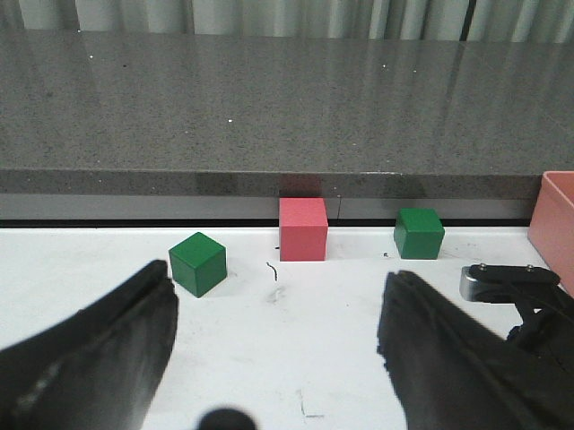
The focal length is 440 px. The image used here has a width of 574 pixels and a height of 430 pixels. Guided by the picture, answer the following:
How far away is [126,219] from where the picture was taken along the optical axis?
62.5 centimetres

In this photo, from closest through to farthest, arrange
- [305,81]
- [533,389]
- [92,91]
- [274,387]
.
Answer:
1. [533,389]
2. [274,387]
3. [92,91]
4. [305,81]

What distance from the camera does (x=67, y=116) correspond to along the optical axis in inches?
27.16

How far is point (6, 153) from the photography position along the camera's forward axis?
59.3 centimetres

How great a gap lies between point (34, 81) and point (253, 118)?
0.420m

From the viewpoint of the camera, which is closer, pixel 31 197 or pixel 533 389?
pixel 533 389

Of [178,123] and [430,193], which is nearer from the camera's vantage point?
[430,193]

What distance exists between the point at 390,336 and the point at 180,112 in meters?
0.664

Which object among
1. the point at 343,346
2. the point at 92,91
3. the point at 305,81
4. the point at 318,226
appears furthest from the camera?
the point at 305,81

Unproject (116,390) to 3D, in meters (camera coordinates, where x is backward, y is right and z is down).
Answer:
(-0.080, -0.031, 0.035)

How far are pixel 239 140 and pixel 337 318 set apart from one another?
0.960 feet

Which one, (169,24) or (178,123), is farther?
(169,24)

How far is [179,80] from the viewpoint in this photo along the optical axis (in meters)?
0.826

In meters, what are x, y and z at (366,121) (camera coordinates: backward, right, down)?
(-0.709, 0.127, -0.119)

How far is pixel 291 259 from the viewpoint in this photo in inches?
22.55

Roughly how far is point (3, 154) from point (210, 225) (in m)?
0.288

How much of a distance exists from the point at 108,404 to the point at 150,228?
564 mm

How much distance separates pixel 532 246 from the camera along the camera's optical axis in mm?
608

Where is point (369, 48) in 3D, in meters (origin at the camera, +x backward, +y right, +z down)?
(-1.025, 0.191, -0.340)

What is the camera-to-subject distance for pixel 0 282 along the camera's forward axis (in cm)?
52.9

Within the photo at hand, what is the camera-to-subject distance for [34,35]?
40.02 inches

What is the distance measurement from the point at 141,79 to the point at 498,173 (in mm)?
629

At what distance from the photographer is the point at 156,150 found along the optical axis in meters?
0.614
